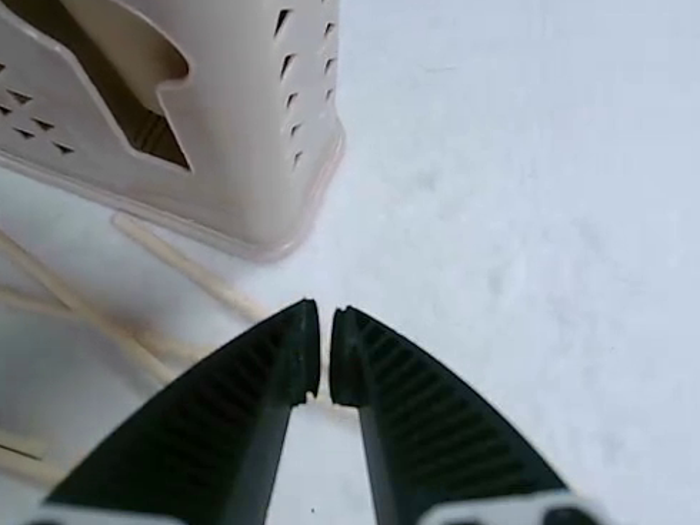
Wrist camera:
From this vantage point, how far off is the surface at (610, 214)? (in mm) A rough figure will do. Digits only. 269
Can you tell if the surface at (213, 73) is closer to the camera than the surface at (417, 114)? yes
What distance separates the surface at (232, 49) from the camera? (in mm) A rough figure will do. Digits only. 141
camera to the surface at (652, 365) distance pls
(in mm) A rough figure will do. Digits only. 245
